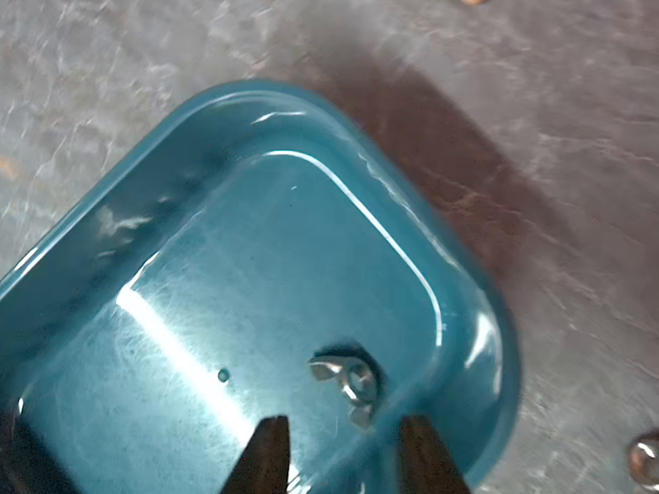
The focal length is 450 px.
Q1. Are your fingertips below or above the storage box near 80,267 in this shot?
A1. Below.

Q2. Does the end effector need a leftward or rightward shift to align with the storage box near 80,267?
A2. Left.

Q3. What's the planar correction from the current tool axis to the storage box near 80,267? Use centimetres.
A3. 11.4 centimetres left, 2.8 centimetres down.

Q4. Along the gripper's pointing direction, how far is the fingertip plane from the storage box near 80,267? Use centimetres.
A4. 9.8 centimetres.

